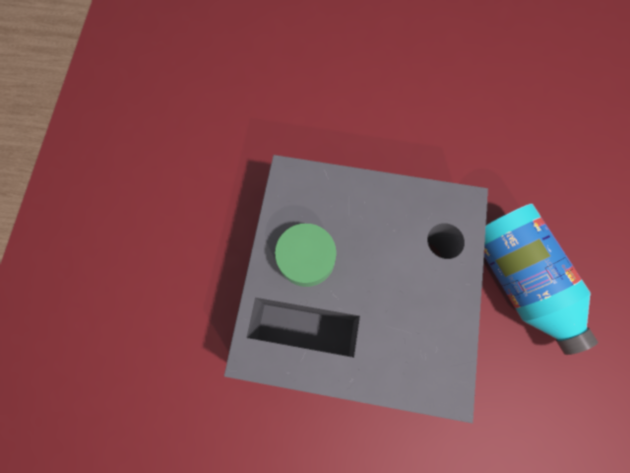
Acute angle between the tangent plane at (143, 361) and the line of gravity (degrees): 90 deg
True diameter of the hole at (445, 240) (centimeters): 3 cm
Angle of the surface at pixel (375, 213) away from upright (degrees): 90 deg
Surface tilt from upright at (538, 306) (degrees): 38 deg
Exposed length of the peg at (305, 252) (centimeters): 2 cm
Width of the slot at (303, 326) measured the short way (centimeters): 3 cm
